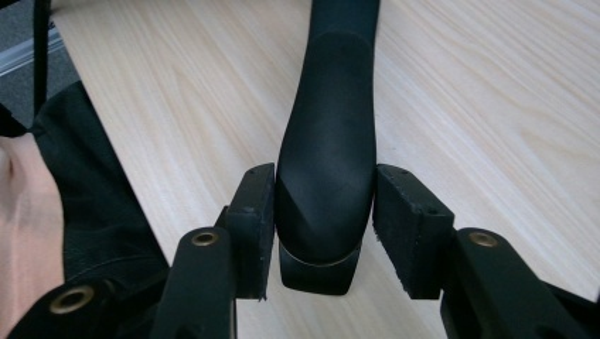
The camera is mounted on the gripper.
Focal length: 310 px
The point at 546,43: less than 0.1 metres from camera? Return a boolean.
false
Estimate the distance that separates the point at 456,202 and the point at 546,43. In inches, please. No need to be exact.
approx. 6 inches
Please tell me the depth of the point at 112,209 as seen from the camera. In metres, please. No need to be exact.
approx. 0.22 metres
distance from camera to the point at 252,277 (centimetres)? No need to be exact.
approx. 8 centimetres
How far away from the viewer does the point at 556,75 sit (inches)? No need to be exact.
approx. 9 inches
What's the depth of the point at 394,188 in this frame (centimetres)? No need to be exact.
approx. 9 centimetres
